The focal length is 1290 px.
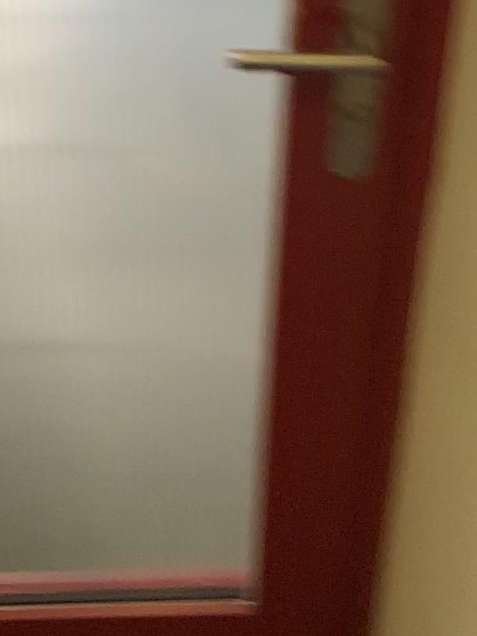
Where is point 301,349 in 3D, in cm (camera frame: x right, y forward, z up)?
(7, 136, -3)

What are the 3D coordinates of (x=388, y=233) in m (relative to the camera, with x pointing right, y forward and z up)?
(0.14, 1.26, 0.08)

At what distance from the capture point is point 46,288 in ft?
8.03

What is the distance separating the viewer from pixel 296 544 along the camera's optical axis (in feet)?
5.02

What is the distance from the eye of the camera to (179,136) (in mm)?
2901

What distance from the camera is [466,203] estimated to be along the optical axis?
104 centimetres

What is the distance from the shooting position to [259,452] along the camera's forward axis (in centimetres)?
145

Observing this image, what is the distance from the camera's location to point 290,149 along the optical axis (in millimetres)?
1239

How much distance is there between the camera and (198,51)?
3.20m

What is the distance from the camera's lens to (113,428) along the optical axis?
217 centimetres

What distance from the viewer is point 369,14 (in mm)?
1091

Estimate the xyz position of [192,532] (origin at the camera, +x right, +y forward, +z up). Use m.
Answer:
(-0.07, 2.06, -0.33)
